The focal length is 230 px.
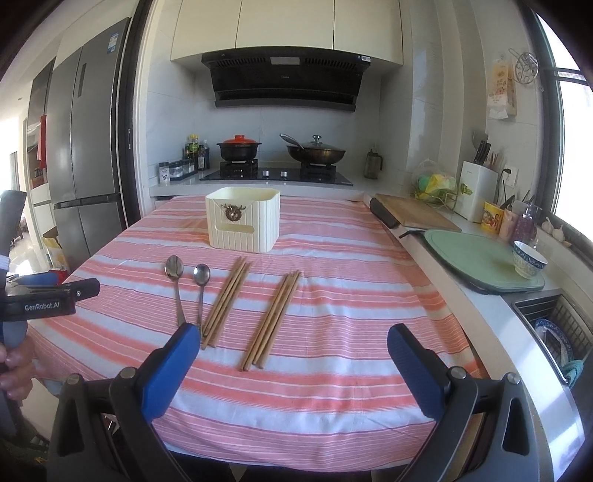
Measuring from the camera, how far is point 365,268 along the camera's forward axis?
1.582 ft

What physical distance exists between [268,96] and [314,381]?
1448 mm

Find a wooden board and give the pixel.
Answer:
[415,217]

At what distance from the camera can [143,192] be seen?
89.3 centimetres

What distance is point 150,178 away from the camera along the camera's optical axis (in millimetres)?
925

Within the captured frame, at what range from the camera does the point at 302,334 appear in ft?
1.04

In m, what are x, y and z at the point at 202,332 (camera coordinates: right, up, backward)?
(-0.133, -0.111, -0.303)

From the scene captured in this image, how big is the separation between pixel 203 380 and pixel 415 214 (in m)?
0.70

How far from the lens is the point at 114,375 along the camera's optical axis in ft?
0.67

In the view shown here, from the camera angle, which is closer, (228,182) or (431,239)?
(431,239)

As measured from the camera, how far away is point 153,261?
460 mm

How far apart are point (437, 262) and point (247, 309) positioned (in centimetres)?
38.1

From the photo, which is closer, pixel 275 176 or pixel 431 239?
pixel 431 239

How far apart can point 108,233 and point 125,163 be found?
44.9 cm

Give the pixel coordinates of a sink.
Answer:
(556, 330)

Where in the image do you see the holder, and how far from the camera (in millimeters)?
(243, 221), 488 millimeters

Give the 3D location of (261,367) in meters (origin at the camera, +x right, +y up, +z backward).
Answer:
(-0.039, -0.140, -0.259)

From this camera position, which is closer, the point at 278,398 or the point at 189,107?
the point at 278,398

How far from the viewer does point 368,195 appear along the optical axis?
2.907 ft

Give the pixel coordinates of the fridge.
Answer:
(85, 163)

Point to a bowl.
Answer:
(529, 260)

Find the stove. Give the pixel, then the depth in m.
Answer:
(276, 174), 1.110 m

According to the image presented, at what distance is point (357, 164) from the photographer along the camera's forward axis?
4.639 feet
